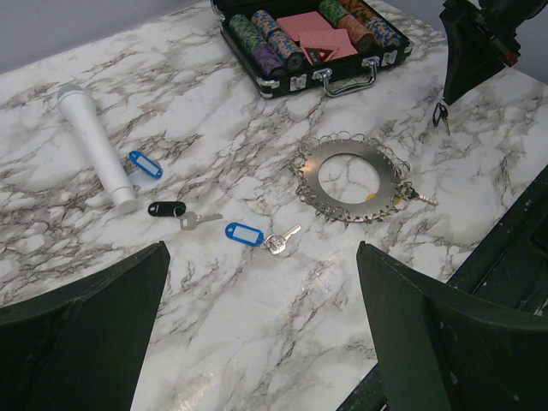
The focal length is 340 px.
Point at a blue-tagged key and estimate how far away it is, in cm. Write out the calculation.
Location: (151, 167)
Edges: (130, 153), (161, 175)
Size in pixels = √((161 - 130)² + (175 - 153)²) = 38 px
Real size ≈ 4.7 cm
Distance from the camera = focal length · real size / size in pixels = 340 · 4.7 / 38 = 42.1 cm
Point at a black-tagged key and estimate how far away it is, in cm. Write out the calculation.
Location: (160, 209)
Edges: (147, 209), (185, 209)
Size in pixels = 185 - 147 = 38 px
Real size ≈ 4.9 cm
Distance from the camera = focal length · real size / size in pixels = 340 · 4.9 / 38 = 43.8 cm
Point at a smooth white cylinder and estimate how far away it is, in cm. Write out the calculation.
Location: (77, 106)
Edges: (87, 154), (110, 141)
Size in pixels = √((110 - 87)² + (154 - 141)²) = 26 px
Real size ≈ 3.4 cm
Distance from the camera = focal length · real size / size in pixels = 340 · 3.4 / 26 = 44.5 cm
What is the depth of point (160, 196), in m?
0.439
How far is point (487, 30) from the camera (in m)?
0.401
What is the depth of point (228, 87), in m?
0.563
